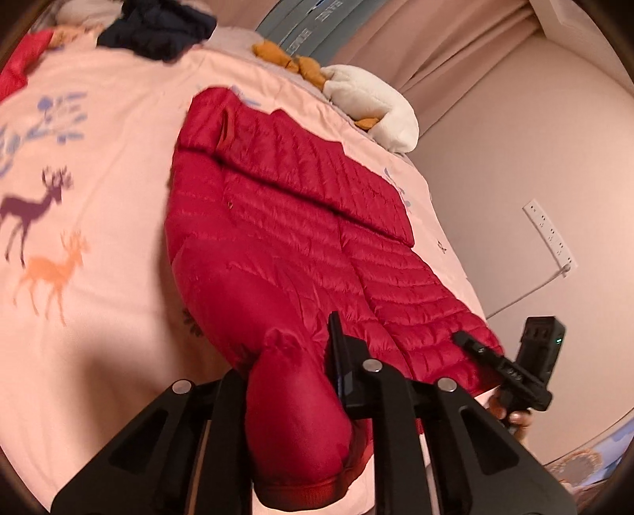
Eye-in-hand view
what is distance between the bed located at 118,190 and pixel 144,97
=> Around 23.9 cm, point to point.
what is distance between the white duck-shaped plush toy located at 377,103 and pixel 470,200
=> Around 82.0 cm, point to point.
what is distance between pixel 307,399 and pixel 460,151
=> Around 170.3 cm, point to point.
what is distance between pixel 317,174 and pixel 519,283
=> Around 113.7 cm, point to point.
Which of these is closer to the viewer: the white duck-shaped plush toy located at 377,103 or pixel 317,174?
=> Pixel 317,174.
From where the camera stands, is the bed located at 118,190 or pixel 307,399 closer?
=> Pixel 307,399 is the nearer one.
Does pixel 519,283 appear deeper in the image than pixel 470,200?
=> No
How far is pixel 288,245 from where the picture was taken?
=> Somewhere near 24.1 cm.
